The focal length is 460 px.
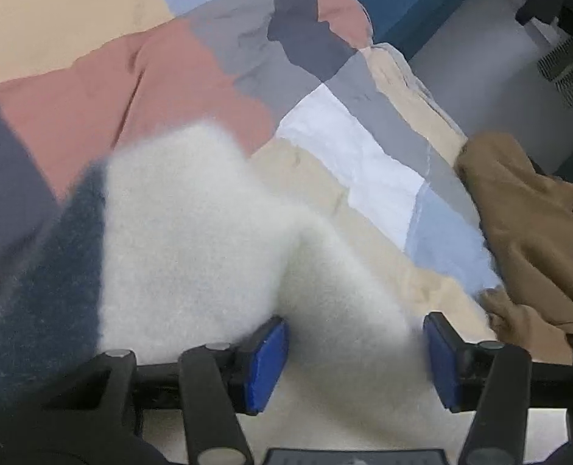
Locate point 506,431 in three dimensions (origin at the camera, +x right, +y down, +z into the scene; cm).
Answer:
(3.5, 3.3, 6.2)

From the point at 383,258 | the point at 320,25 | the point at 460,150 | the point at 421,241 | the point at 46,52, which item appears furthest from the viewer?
the point at 460,150

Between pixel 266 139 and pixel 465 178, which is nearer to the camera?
pixel 266 139

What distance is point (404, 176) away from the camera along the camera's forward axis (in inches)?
22.26

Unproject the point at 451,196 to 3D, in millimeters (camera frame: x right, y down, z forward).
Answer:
(232, -50, 612)

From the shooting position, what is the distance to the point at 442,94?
2229mm

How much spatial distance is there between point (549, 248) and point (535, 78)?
1.89m

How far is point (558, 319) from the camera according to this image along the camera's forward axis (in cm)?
49.0

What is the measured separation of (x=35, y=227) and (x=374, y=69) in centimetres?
63.1

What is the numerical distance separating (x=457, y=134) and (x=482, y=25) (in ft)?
5.11

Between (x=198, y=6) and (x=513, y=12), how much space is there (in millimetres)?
2047

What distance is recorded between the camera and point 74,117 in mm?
290

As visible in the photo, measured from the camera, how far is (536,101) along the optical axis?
6.655 ft

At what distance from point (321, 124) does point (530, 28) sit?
2.00 m

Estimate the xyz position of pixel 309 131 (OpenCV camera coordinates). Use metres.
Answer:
(0.023, -0.110, 0.490)

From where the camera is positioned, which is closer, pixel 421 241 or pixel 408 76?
pixel 421 241

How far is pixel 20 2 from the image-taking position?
0.945 ft

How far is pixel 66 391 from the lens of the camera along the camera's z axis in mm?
82

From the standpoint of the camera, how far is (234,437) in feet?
0.23

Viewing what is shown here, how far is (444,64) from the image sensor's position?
2138 millimetres

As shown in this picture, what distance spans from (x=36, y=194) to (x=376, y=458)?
24.1 cm

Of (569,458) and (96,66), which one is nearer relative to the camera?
(569,458)

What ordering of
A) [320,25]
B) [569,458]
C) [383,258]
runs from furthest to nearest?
[320,25] > [383,258] > [569,458]
